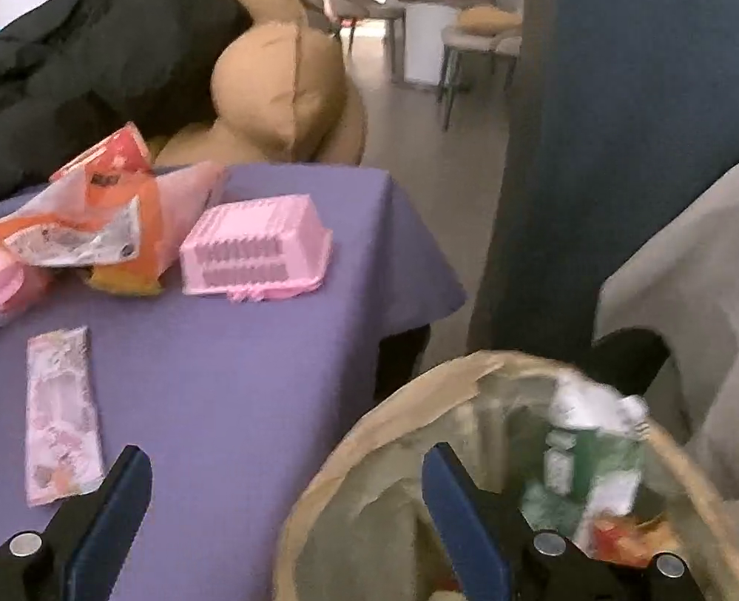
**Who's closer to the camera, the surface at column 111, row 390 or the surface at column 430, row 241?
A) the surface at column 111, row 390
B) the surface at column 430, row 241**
A) the surface at column 111, row 390

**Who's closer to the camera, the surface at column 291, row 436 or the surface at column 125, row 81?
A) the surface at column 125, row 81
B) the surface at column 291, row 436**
B) the surface at column 291, row 436

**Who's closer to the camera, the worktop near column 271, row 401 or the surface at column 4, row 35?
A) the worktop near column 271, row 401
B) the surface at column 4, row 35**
A) the worktop near column 271, row 401

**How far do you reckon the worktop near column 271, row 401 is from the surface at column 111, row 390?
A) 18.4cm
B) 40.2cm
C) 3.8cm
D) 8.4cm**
D) 8.4cm

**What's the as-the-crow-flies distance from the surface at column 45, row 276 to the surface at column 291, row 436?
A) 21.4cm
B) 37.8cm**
A) 21.4cm

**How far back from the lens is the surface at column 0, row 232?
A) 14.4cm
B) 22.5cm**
B) 22.5cm

